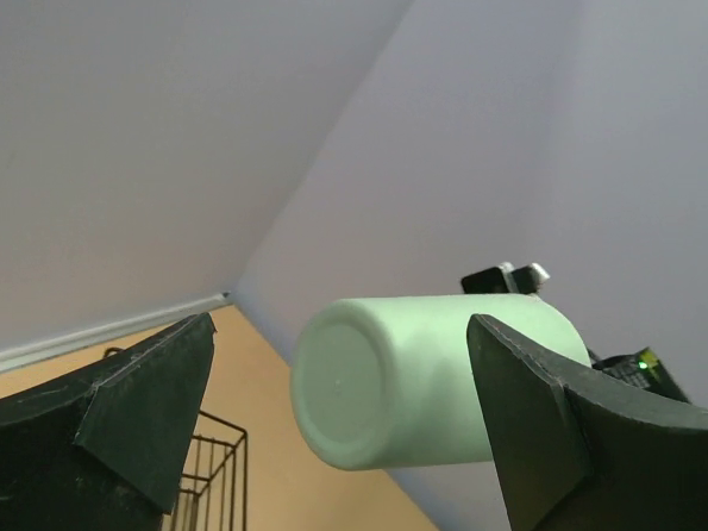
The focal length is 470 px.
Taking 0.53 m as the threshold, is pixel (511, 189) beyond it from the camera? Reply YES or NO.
YES
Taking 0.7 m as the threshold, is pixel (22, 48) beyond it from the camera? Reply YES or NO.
NO
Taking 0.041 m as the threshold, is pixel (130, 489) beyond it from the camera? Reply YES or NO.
YES
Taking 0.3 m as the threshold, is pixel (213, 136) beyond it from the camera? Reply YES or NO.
YES
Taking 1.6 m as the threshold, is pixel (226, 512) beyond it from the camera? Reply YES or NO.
NO
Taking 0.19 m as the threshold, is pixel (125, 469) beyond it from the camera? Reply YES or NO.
NO
